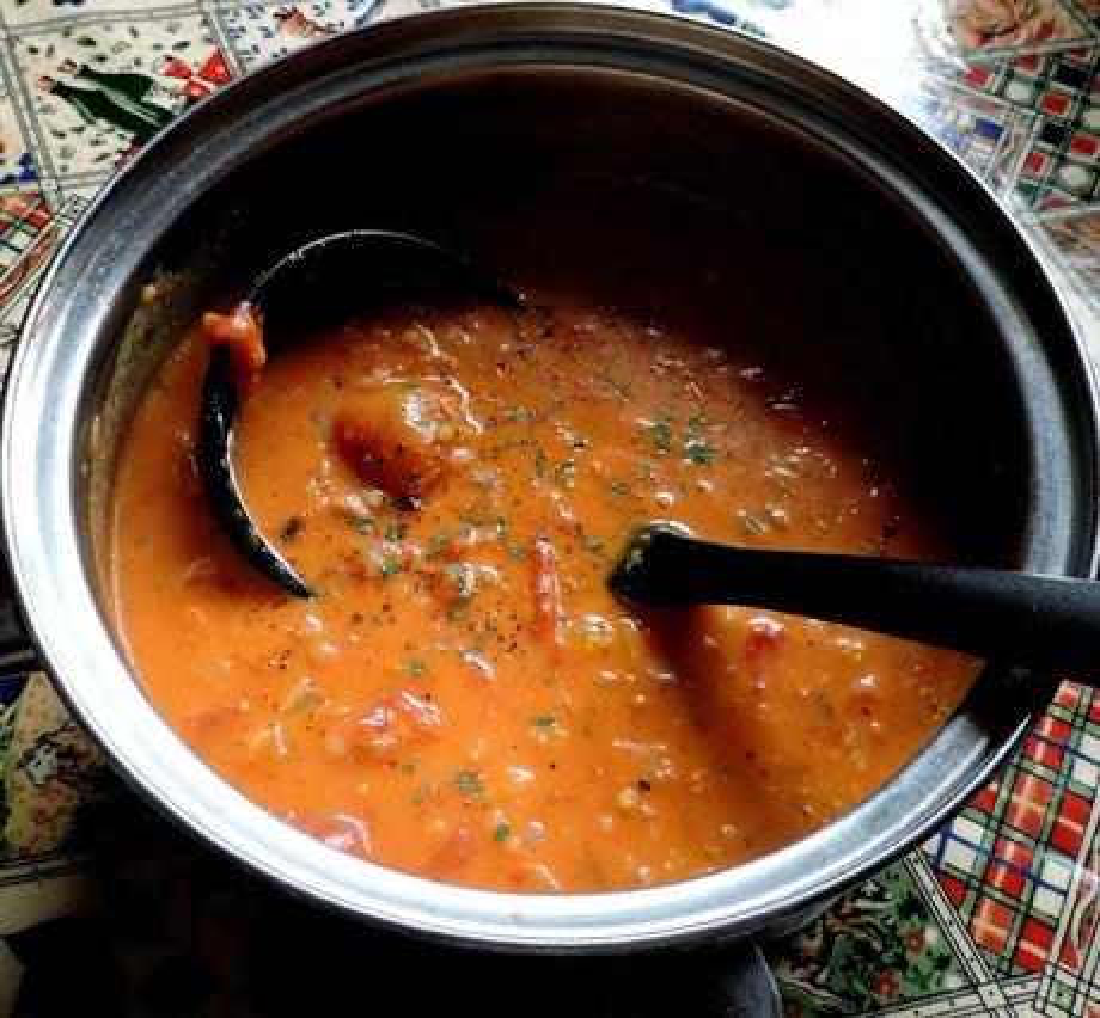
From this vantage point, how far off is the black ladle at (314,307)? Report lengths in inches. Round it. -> 18in.
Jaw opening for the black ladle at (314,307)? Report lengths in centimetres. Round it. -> 7cm.
